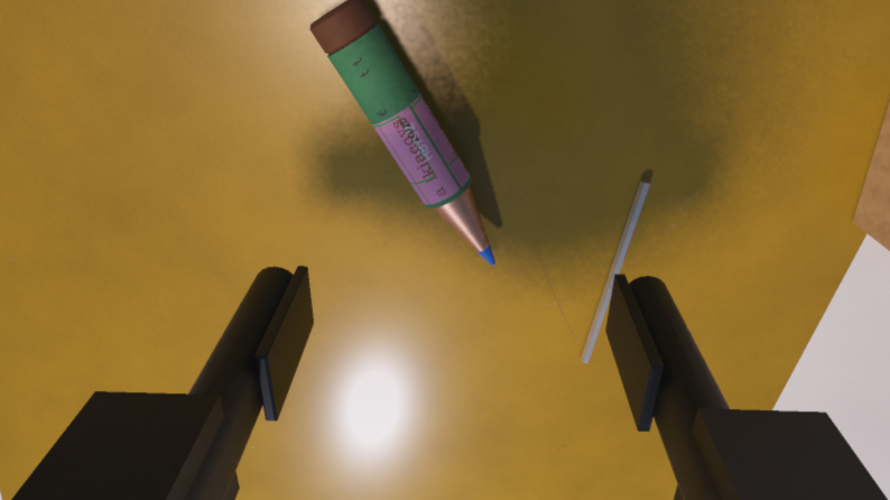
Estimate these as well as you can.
| point (415,48) up/down offset (gripper frame) | Up 4.3 centimetres. |
| jaw tips to the driver bit forward along the gripper's pointing direction | 6.3 centimetres. |
| sideways and up-down TCP shift to the marker | Left 1.7 centimetres, up 2.8 centimetres. |
| gripper line to point (550,357), vertical (wrist cam) | Down 7.1 centimetres. |
| the driver bit sideways distance from gripper | Right 5.3 centimetres. |
| point (415,48) left/right of gripper | Left. |
